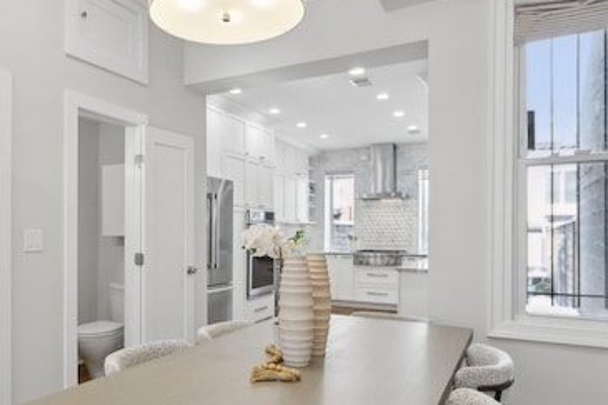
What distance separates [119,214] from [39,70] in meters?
1.68

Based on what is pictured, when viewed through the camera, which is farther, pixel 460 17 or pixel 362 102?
pixel 362 102

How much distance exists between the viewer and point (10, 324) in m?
2.32

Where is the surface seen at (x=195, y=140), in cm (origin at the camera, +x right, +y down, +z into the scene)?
(-91, -50, 394)

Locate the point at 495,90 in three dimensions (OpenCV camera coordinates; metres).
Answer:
(1.03, -0.61, 2.99)

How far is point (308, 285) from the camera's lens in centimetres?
160

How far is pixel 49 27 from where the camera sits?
2636mm

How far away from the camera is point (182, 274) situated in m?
3.65

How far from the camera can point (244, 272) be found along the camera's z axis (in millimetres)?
5483

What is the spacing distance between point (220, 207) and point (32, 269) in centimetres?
254

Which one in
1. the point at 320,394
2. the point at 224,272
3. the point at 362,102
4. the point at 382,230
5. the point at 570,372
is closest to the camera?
the point at 320,394

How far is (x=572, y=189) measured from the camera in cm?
303

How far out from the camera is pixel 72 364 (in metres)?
2.67

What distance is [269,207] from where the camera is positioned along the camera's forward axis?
6.50m

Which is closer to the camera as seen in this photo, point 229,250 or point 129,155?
point 129,155

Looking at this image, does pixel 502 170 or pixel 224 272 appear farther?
pixel 224 272

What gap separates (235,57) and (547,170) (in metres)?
2.16

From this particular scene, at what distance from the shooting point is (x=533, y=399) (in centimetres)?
291

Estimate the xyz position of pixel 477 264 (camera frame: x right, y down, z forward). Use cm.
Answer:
(96, 37, 300)

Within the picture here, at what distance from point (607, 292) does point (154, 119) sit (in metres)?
2.98

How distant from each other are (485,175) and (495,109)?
1.22ft

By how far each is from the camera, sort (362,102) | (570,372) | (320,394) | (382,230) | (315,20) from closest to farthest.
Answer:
(320,394) < (570,372) < (315,20) < (362,102) < (382,230)

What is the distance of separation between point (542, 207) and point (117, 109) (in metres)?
2.65
